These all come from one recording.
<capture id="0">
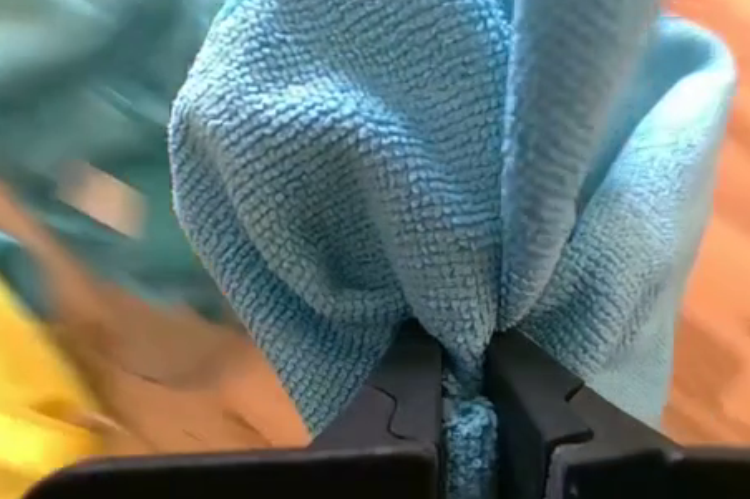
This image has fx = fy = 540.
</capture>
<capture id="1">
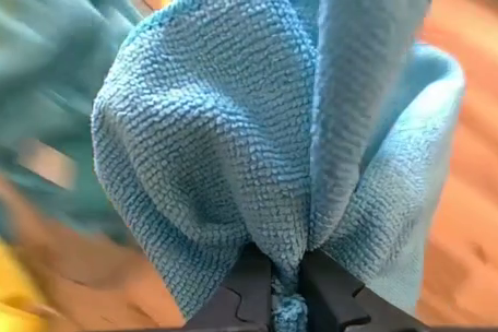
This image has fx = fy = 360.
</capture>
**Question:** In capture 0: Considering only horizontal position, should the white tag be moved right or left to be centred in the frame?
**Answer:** right

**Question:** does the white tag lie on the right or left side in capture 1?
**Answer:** left

